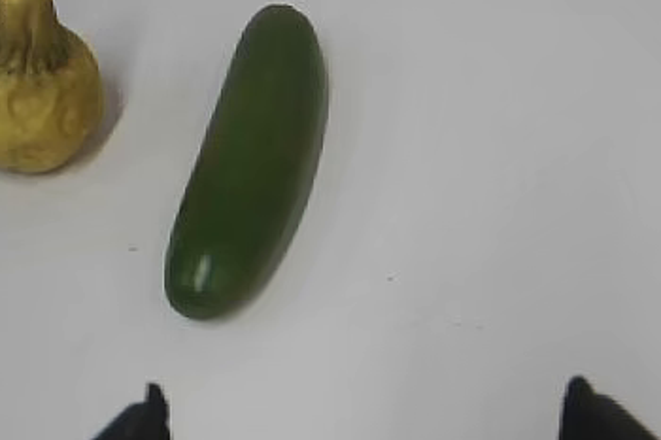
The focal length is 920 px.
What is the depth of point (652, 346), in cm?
38.4
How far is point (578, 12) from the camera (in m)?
0.503
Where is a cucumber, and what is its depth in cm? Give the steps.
Pixel: (259, 157)
Edges: (200, 148), (310, 187)
Span in pixels = √((310 − 200)² + (187 − 148)²) = 117 px
Actual span ≈ 5.2 cm
Depth = focal length × actual span ÷ span in pixels = 920 × 5.2 ÷ 117 = 40.9 cm
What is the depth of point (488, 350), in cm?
38.2
